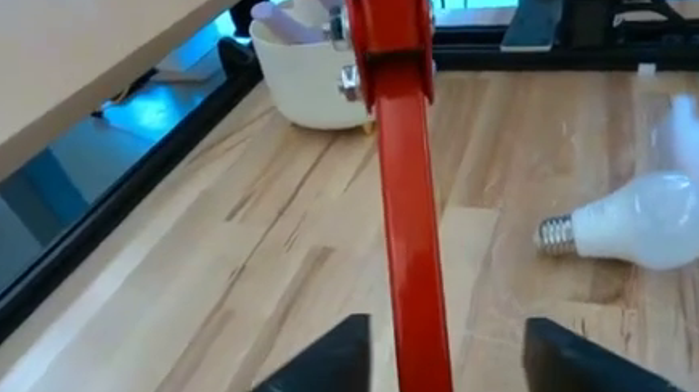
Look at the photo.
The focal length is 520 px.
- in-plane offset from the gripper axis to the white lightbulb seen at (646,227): right: 14.3 cm / down: 3.5 cm
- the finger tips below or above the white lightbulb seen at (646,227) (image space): below
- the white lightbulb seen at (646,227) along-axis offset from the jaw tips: 19.5 cm
